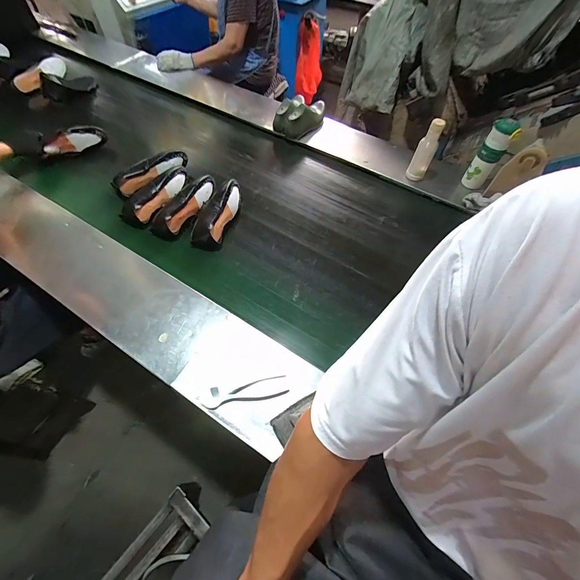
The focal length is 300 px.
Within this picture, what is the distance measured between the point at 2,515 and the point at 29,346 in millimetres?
777

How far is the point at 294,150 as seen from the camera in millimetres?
1217

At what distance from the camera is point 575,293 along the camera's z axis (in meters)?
0.16

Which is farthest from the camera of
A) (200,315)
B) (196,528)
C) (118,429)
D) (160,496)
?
(118,429)

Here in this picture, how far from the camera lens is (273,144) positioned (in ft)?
4.08

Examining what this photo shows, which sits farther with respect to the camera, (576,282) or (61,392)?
(61,392)

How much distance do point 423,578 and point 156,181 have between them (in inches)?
43.45

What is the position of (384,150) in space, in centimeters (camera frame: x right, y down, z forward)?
(39.4, -58.0, 122.9)

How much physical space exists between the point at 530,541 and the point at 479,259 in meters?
0.25

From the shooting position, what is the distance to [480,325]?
19.1cm

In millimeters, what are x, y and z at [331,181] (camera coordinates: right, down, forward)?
(158, -416, 1132)

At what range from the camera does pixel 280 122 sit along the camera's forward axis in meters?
1.21

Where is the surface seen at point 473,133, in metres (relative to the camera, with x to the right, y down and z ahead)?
(0.824, -0.705, 1.330)

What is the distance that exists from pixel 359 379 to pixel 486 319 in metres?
0.12

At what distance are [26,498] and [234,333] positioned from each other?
1187 mm

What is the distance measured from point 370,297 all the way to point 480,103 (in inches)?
43.25

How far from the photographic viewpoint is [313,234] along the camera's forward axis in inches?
38.88

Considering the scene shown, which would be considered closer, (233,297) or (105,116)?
(233,297)

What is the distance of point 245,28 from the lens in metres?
1.37

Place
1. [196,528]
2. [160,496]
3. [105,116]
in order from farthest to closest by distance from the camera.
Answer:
[105,116] → [160,496] → [196,528]

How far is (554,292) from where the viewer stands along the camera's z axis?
165mm

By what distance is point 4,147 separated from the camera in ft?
3.17

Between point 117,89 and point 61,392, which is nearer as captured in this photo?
point 61,392
